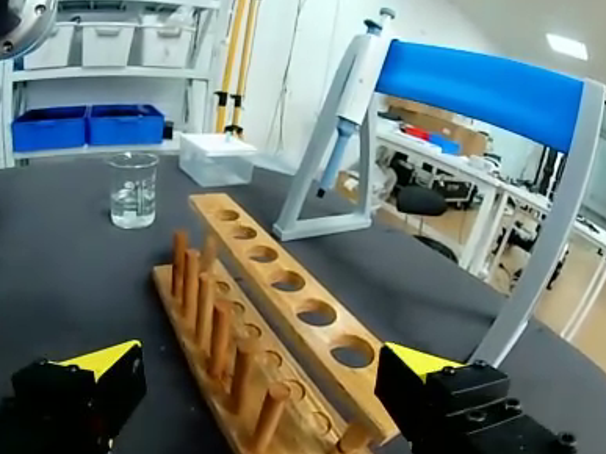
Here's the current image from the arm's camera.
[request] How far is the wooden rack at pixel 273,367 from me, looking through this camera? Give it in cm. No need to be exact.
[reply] 21
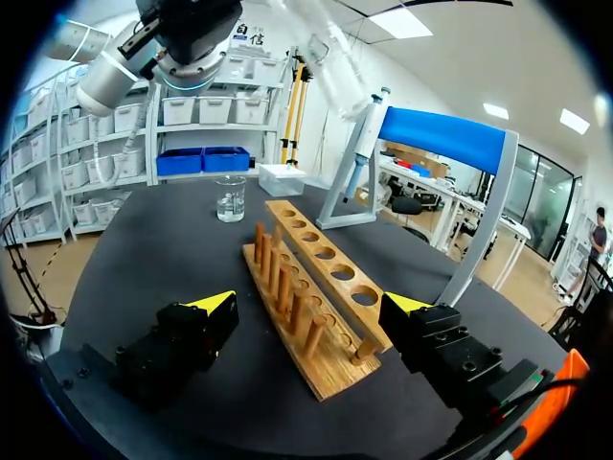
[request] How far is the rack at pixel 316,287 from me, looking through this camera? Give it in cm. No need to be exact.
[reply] 24
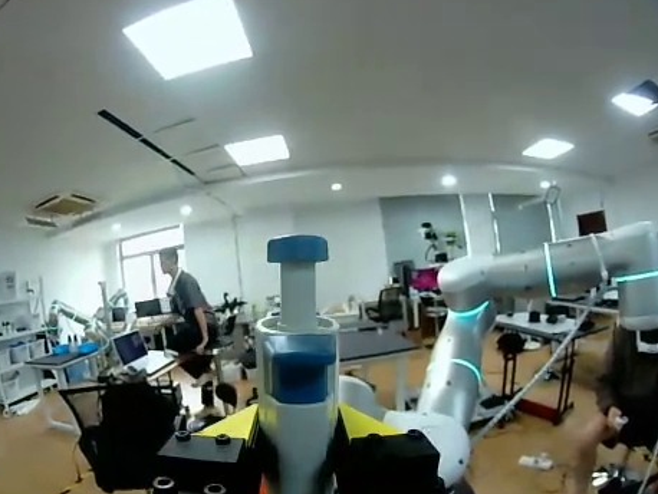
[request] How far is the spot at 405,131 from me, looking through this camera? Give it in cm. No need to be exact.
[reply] 308
